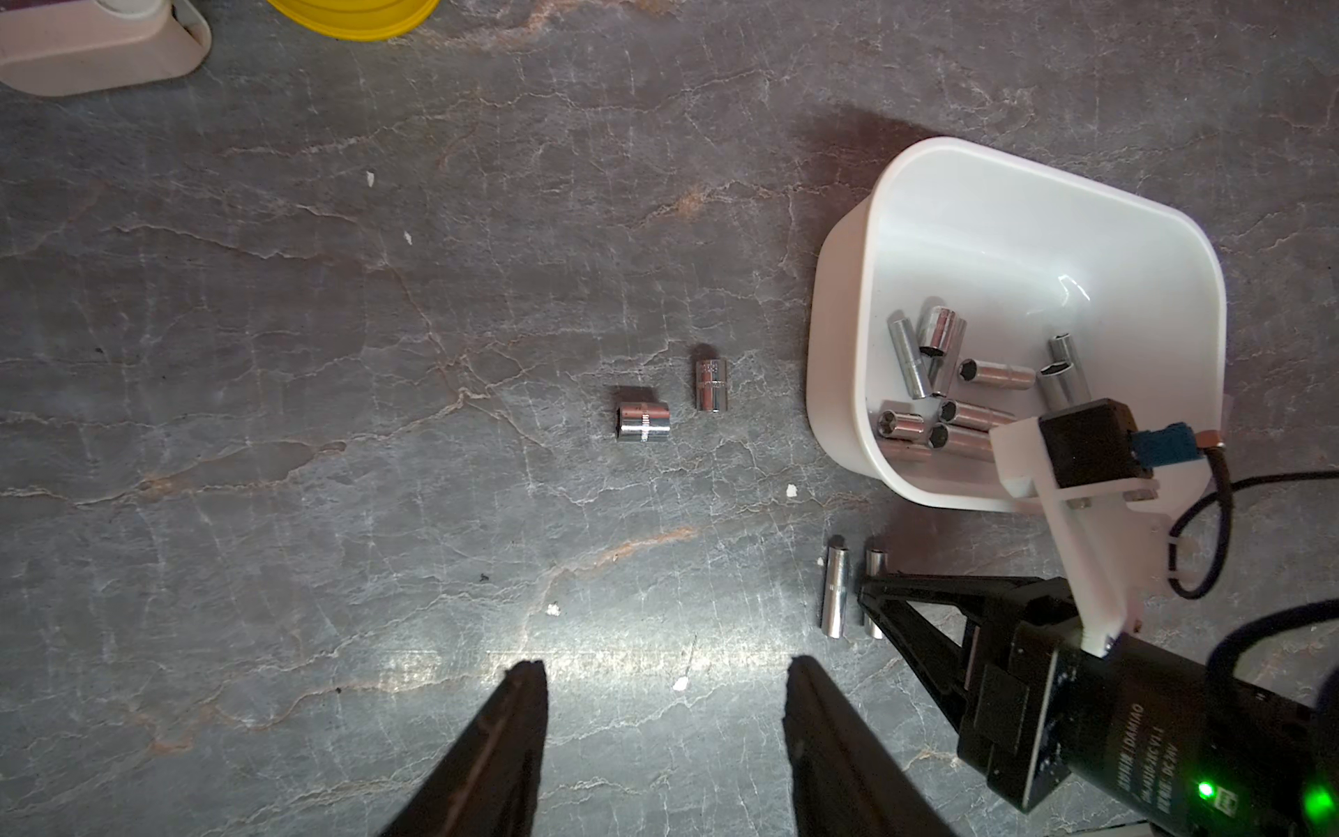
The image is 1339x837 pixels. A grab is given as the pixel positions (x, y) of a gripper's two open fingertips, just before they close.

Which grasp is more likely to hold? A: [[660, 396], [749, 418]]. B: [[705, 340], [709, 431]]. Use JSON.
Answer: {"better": "B", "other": "blocked"}

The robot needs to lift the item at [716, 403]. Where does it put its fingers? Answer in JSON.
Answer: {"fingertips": [[675, 384], [739, 386]]}

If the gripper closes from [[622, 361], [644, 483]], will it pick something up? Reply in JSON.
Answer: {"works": true}

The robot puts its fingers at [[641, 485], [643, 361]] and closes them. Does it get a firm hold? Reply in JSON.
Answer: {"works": true}

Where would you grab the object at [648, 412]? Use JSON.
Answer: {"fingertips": [[642, 382], [642, 464]]}

